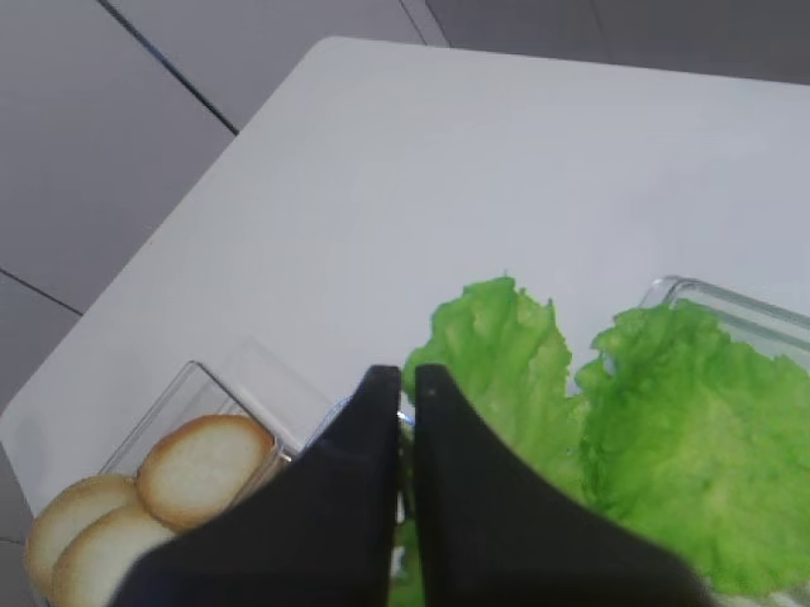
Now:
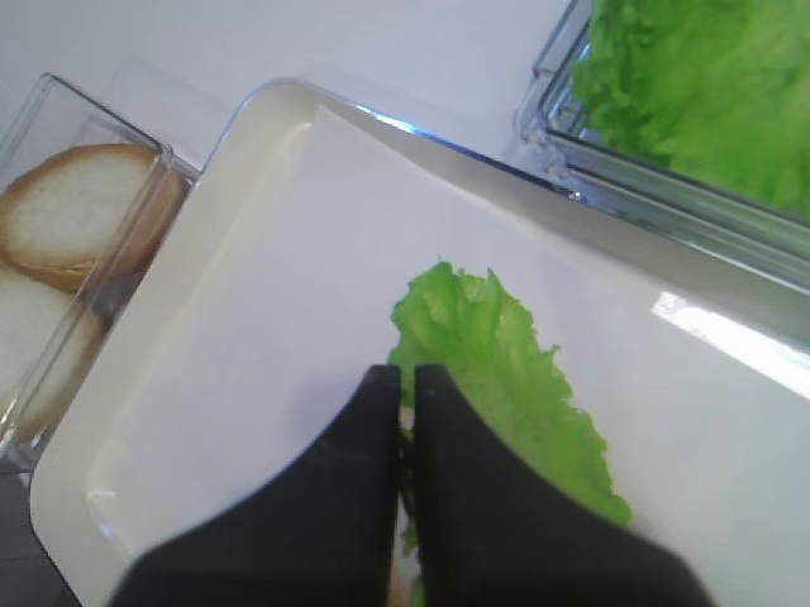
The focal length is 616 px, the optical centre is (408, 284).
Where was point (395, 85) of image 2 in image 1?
hidden
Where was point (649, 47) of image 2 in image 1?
[608, 465]
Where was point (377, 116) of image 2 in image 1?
hidden
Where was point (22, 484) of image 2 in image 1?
out of view
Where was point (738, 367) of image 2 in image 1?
out of view
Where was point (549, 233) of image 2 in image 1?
hidden
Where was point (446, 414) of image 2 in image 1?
on the gripper
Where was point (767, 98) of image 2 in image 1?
[688, 503]
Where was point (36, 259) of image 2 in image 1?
[169, 514]
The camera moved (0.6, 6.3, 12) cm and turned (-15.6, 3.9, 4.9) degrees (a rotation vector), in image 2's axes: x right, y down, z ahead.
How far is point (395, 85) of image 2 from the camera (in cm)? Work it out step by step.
Same point in image 1: hidden, so can't triangulate
Estimated depth ~ 29.8 cm
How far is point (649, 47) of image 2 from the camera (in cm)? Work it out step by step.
Same point in image 1: (608, 465)
Lens distortion: small
With the camera's turn undone = (608, 465) rotated by (15.6, -3.9, -4.9) degrees = (563, 276)
Shift in y = 276 - 47 = 229 px
Pixels from centre = 276 - 284 = -8 px
Depth = (focal length * move down - pixels from centre * move ahead) / shift = (616 * 6.3 - (-8) * 12) / 229 = (3880.8 - (-96)) / 229 = 3976.8 / 229 = 17.4 cm
